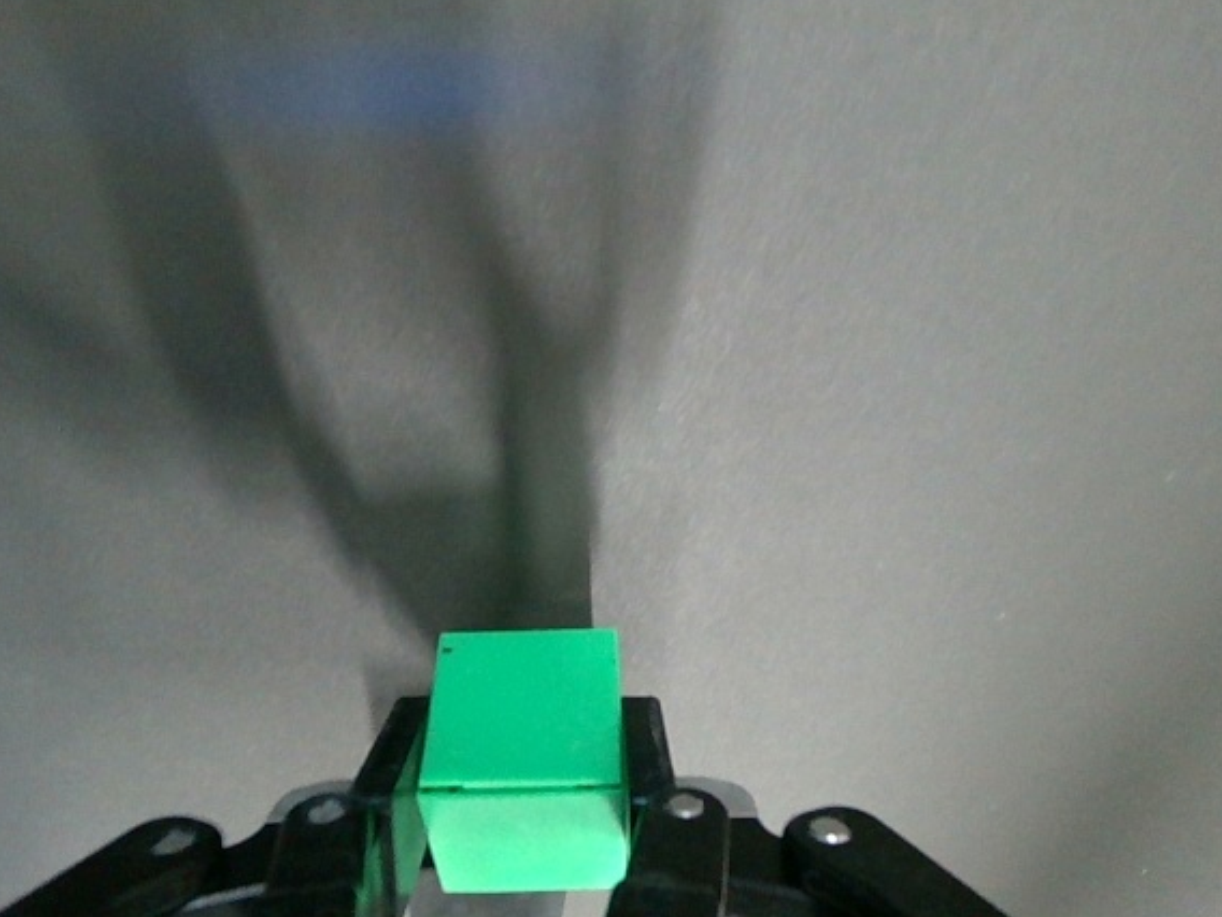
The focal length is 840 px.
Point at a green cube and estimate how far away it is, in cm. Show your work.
Position in the image: (521, 754)
Edges: (523, 631), (523, 892)
Size in the image = 892 - 631 = 261 px
Physical size: about 4.6 cm
Distance = focal length * physical size / size in the image = 840 * 4.6 / 261 = 14.8 cm
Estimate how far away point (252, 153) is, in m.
0.119
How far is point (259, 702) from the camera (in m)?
0.189
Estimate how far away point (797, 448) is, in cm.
16.2
